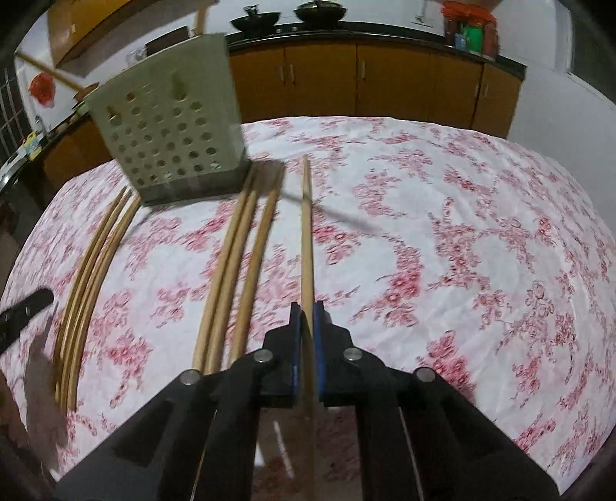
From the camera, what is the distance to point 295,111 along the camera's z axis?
1.21 m

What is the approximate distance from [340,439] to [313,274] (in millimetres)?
100

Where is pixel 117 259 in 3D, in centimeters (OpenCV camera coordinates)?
(-18.0, 0.7, 17.1)

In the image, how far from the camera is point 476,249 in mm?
150

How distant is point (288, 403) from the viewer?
6.1 cm

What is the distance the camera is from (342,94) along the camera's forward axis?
111.6cm

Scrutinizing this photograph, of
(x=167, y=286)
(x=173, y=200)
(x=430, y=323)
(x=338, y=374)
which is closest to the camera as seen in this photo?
(x=338, y=374)

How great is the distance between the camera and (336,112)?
1214 millimetres

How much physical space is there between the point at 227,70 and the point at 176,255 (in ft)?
0.53

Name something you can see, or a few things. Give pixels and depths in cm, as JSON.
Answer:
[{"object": "floral tablecloth", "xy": [462, 231], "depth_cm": 16.3}, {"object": "pale green perforated utensil holder", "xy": [169, 142], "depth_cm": 16.2}]

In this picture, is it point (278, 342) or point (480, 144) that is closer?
point (278, 342)

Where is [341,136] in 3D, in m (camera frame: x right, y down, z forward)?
(0.042, -0.141, 0.265)

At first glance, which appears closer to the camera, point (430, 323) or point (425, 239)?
point (430, 323)

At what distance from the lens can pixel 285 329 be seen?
0.09 meters

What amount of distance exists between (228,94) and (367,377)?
20.8cm

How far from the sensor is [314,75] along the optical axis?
1031 mm

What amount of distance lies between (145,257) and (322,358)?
6.86 inches

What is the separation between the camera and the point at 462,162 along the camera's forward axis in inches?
9.08
